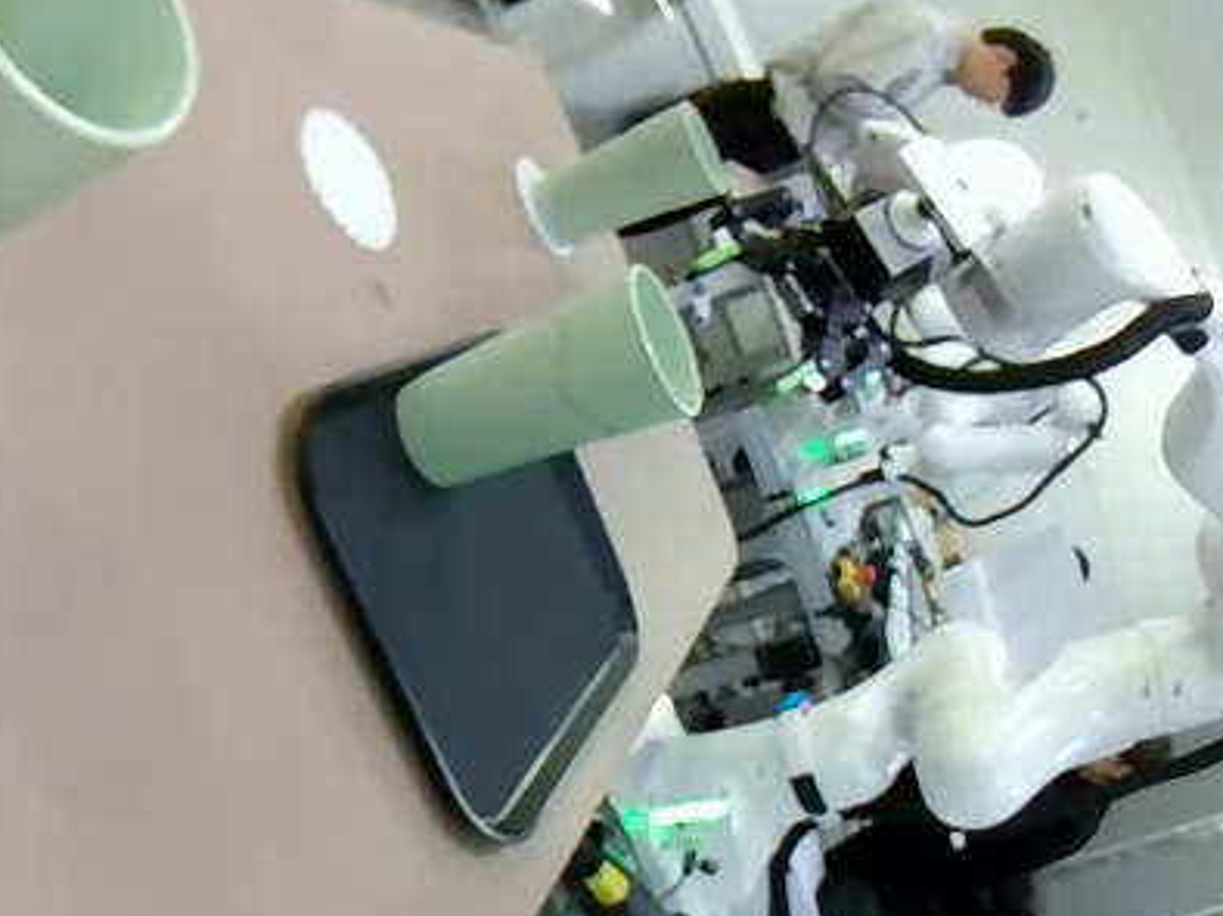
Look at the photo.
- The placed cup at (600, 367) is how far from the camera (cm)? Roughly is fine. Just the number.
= 57
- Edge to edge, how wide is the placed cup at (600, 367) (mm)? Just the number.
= 71
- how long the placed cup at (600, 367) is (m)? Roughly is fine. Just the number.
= 0.17
